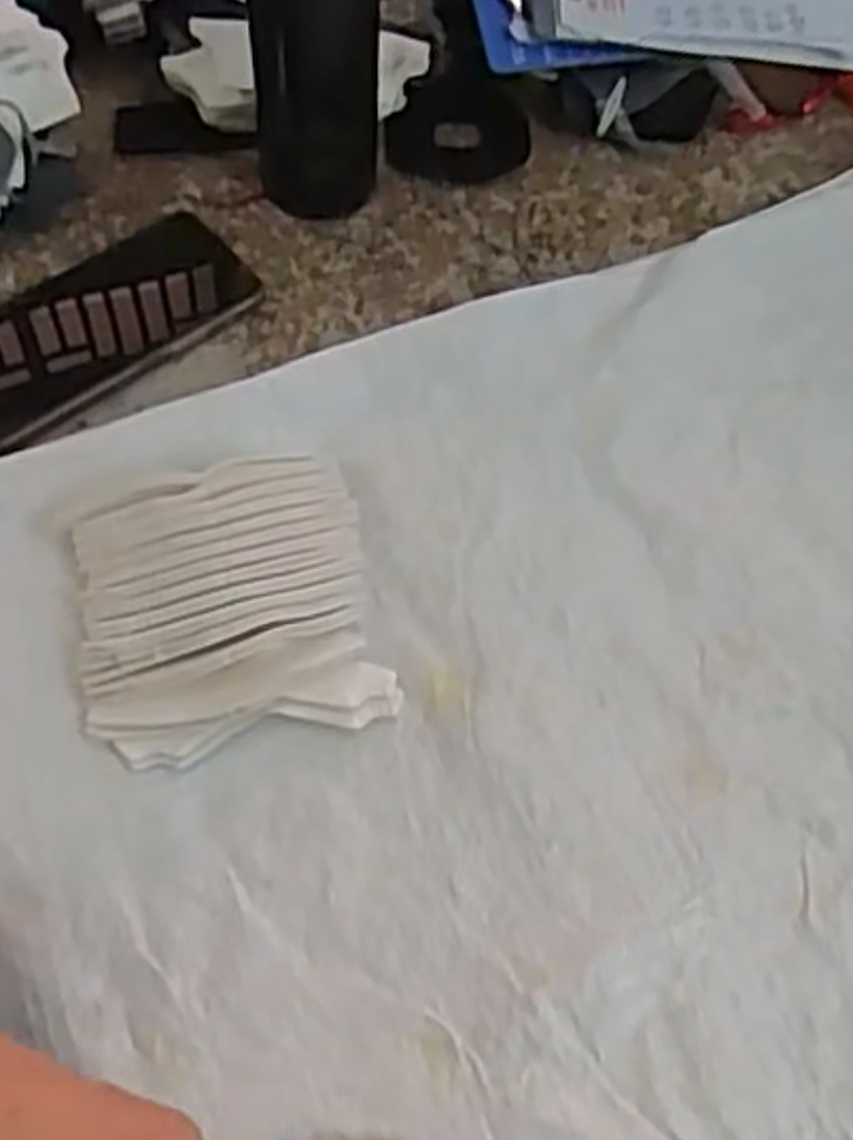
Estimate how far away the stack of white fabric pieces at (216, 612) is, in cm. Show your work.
Opposite edges: (77, 645), (364, 583)
Real span ≈ 12.8 cm
Span in the image = √((364 − 77)² + (645 − 583)²) = 294 px
Focal length ≈ 1260 px
Distance from the camera = focal length × real span ÷ span in the image = 1260 × 12.8 ÷ 294 = 54.9 cm
